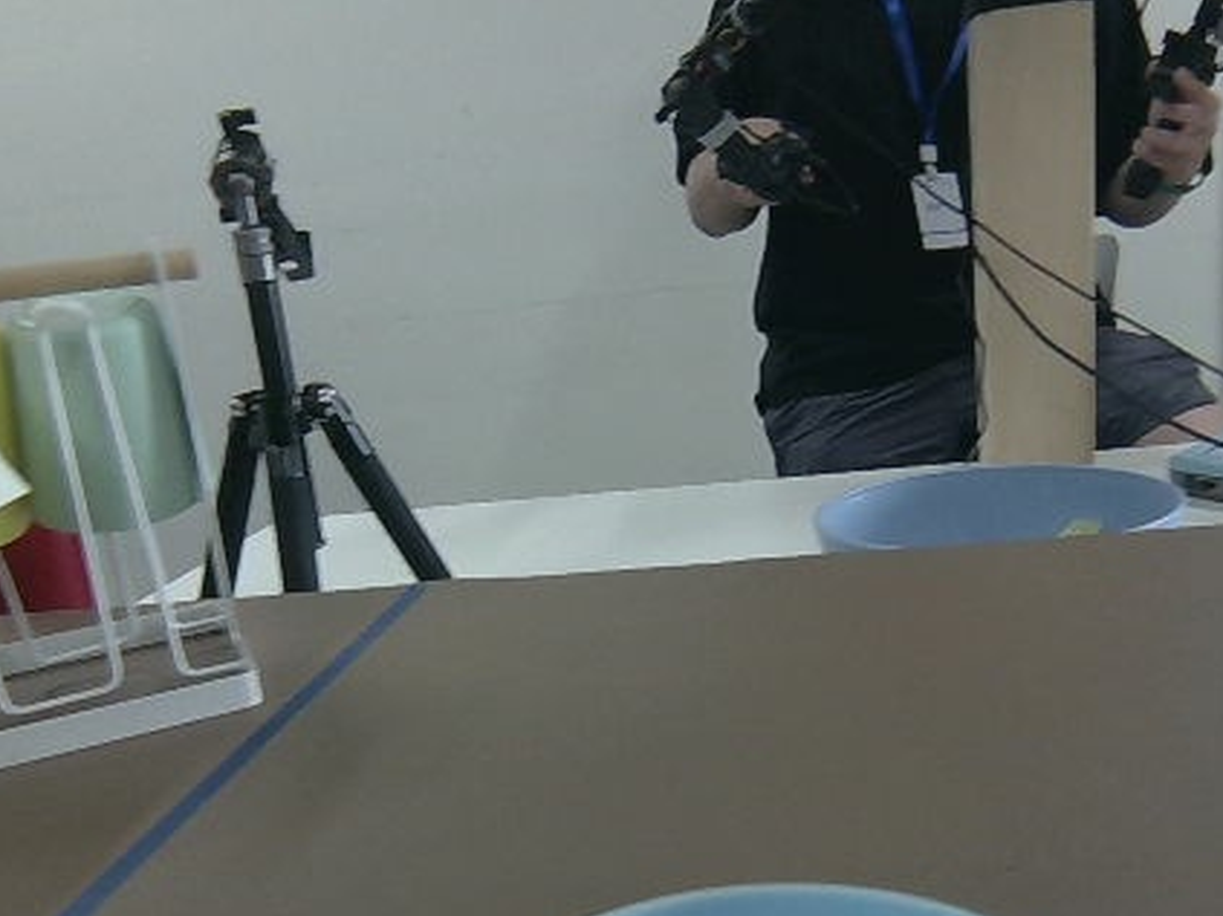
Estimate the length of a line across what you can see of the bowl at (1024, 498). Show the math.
Real size: about 19.7 cm
Edges: (815, 516), (1179, 490)
Size in the image = sqrt((1179 - 815)^2 + (516 - 490)^2) = 365 px
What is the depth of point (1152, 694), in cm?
44.9
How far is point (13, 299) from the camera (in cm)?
51.1
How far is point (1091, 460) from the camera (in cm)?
120.7
